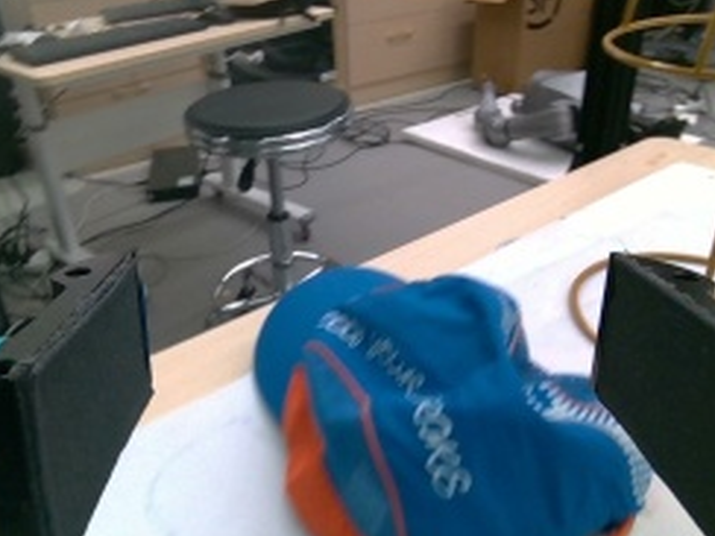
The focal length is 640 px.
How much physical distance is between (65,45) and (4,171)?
55.03 inches

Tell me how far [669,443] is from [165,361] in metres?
0.402

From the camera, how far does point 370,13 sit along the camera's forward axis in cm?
284.6

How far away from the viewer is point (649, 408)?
0.303 ft

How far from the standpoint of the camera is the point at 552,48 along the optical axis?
116.93 inches

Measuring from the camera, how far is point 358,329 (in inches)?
13.10

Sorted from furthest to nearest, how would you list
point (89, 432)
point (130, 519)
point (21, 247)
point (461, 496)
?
point (21, 247)
point (130, 519)
point (461, 496)
point (89, 432)

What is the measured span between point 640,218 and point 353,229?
4.537 feet

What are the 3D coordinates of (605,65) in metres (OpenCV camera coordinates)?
(0.520, -0.428, 1.377)

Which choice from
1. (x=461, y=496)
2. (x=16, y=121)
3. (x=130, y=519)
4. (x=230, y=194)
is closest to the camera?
(x=461, y=496)

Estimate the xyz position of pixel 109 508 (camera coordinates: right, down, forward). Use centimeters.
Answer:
(-12.6, 12.2, 31.4)

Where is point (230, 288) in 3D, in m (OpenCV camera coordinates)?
(-0.302, 0.048, 1.481)

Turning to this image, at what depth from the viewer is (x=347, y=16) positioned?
2.791 meters

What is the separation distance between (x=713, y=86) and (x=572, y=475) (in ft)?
11.046

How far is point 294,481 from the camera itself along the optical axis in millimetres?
298

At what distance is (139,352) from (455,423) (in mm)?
160

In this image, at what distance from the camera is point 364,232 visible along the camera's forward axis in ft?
6.255

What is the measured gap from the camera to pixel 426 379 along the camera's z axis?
0.904 ft

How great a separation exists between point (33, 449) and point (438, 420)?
0.616 ft

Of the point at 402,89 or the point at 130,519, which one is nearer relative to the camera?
the point at 130,519

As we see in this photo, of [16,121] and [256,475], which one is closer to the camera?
[256,475]

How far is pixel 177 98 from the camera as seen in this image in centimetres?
183.8

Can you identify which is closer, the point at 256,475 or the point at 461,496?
the point at 461,496
